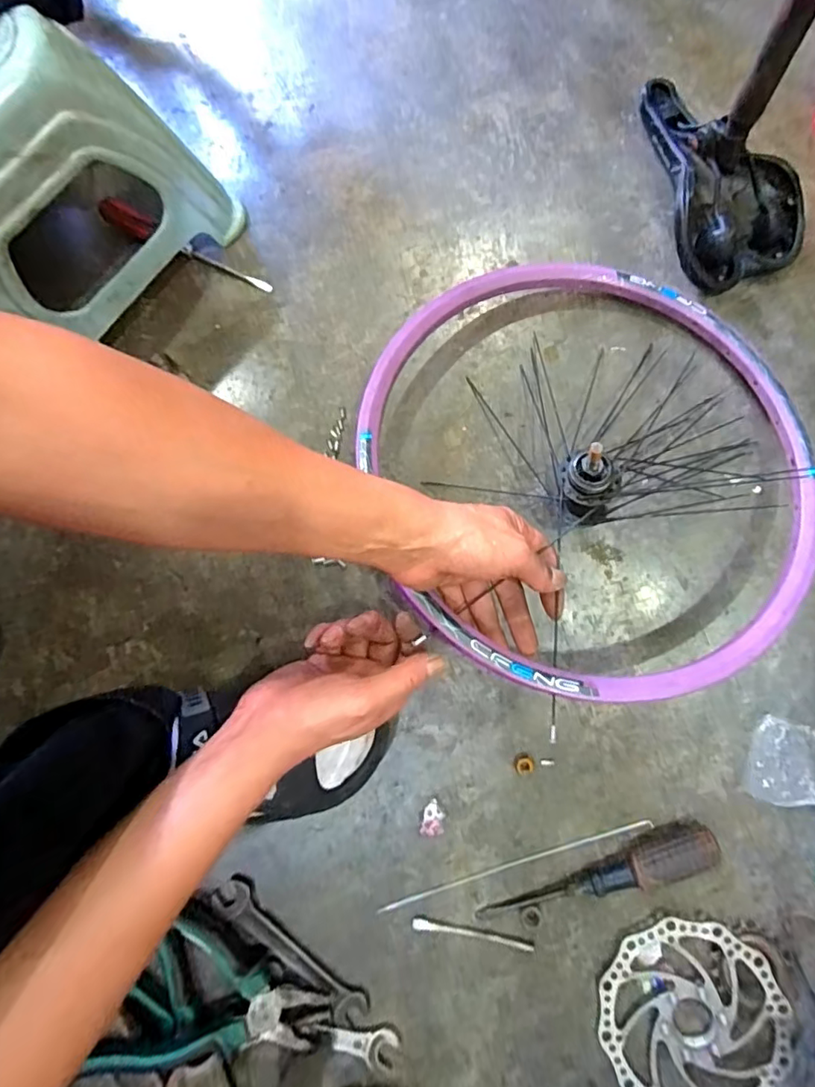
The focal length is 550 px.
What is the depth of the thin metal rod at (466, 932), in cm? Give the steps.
Edges: (411, 922), (534, 946)
Physical size across the line of sight ≈ 10.8 cm
Apparent size = √((534 − 411)² + (946 − 922)²) = 125 px
Distance = focal length × physical size / apparent size = 550 × 10.8 / 125 = 47.5 cm
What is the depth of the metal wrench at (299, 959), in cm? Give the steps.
Edges: (220, 883), (362, 1020)
Physical size across the line of sight ≈ 16.8 cm
Apparent size = √((362 − 220)² + (1020 − 883)²) = 197 px
Distance = focal length × physical size / apparent size = 550 × 16.8 / 197 = 46.9 cm
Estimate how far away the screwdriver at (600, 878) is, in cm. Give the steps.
Edges: (478, 915), (715, 837)
Physical size across the line of sight ≈ 21.4 cm
Apparent size = √((715 − 478)² + (915 − 837)²) = 250 px
Distance = focal length × physical size / apparent size = 550 × 21.4 / 250 = 47.1 cm
